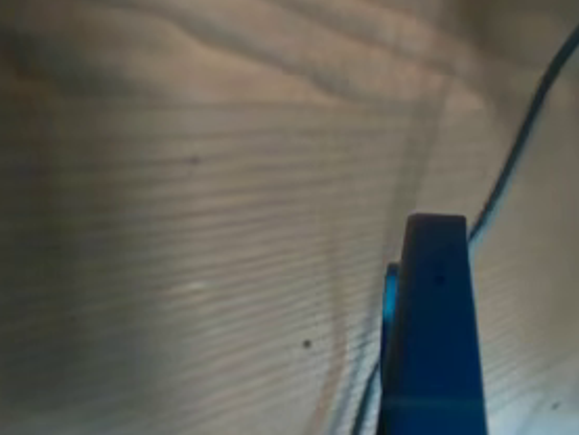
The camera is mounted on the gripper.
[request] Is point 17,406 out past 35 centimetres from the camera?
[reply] nope
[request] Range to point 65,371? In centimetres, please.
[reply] Estimated at 18.1 centimetres.
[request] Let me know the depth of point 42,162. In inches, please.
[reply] That's 6.6 inches.
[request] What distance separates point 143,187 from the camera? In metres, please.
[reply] It's about 0.186 metres away.
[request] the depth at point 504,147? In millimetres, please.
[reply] It's about 313 millimetres away.
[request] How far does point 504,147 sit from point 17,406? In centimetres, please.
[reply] About 23.0 centimetres.
